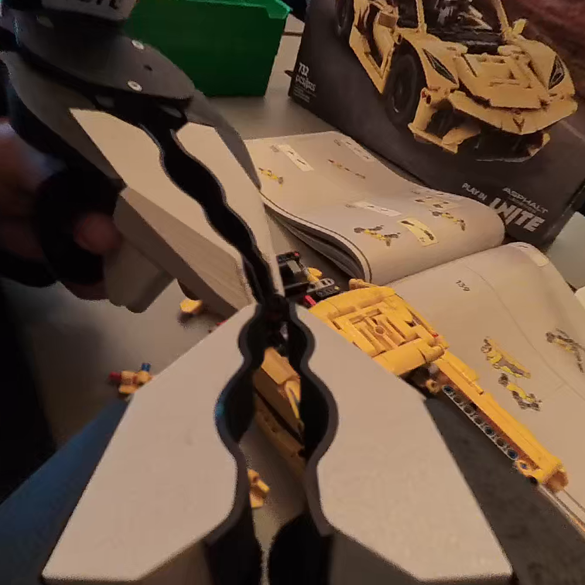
Input: Estimate how far from the lens the surface at column 368, row 170 is.
A) 57 centimeters
B) 38 centimeters
Output: A) 57 centimeters
Input: Estimate how far from the lens the surface at column 117, row 99 is.
A) 36 centimeters
B) 20 centimeters
C) 67 centimeters
Output: B) 20 centimeters
Input: Estimate how far from the lens the surface at column 77, row 154 is.
A) 8 centimeters
B) 16 centimeters
Output: B) 16 centimeters
